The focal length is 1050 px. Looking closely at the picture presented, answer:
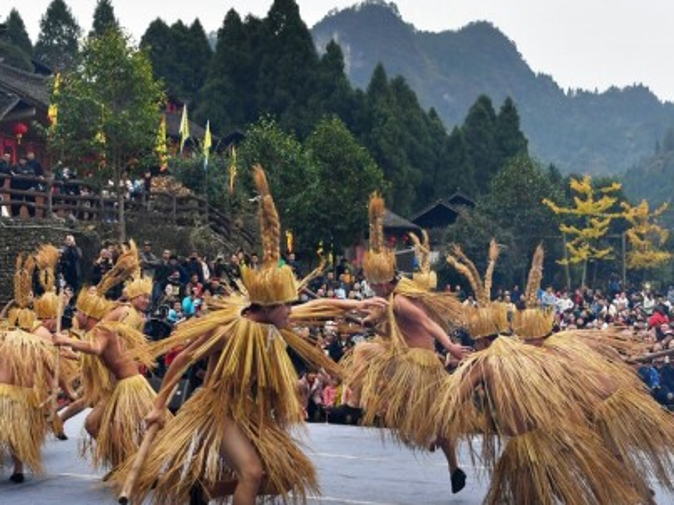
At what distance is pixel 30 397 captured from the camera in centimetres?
842

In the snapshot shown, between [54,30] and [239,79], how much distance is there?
1977 cm

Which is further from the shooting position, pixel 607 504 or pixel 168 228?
pixel 168 228

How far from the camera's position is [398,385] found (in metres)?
7.82

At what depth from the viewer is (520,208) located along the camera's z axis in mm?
39330

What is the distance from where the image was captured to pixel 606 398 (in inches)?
240

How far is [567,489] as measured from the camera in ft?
17.1

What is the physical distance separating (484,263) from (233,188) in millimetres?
9023

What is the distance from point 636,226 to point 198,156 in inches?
1001

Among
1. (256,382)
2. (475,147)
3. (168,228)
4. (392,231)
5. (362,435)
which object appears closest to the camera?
(256,382)

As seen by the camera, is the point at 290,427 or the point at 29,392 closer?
the point at 290,427

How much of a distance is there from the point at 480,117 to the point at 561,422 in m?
48.7

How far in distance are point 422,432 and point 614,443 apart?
1873 mm

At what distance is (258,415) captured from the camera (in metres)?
5.34

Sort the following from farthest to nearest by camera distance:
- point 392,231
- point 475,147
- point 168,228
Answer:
point 475,147 → point 392,231 → point 168,228

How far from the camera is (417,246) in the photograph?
9.18 metres

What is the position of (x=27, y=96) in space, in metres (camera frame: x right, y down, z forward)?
(-9.74, -4.92, 33.56)

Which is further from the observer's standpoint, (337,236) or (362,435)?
(337,236)

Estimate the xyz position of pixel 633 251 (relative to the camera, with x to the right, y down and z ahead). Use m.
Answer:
(13.84, -0.04, 48.93)

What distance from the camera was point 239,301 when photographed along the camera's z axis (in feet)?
18.1

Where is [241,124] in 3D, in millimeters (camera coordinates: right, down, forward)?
(-4537, -6098, 50492)

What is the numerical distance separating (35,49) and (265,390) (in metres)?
63.4

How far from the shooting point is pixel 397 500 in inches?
291
